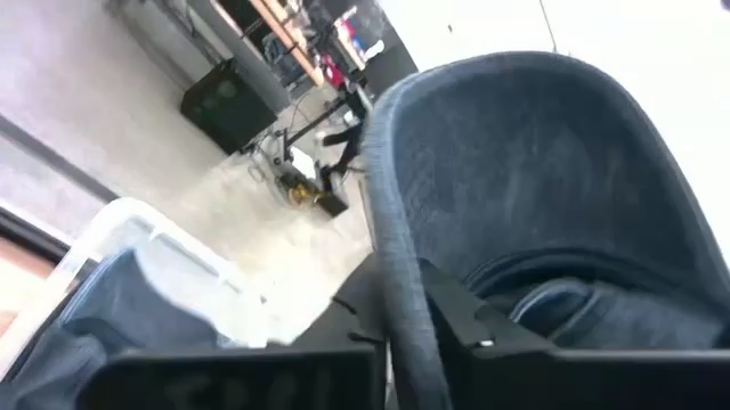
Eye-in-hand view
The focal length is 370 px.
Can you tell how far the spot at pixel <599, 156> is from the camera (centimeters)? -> Roughly 15.1 centimeters.
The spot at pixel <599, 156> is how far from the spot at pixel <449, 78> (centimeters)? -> Roughly 7.4 centimeters.
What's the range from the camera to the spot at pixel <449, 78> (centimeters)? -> Roughly 13.0 centimeters.
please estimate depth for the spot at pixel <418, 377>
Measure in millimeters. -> Roughly 68 millimeters.
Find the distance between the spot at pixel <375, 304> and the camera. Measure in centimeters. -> Roughly 7.4 centimeters.
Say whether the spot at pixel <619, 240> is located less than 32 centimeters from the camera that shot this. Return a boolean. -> True
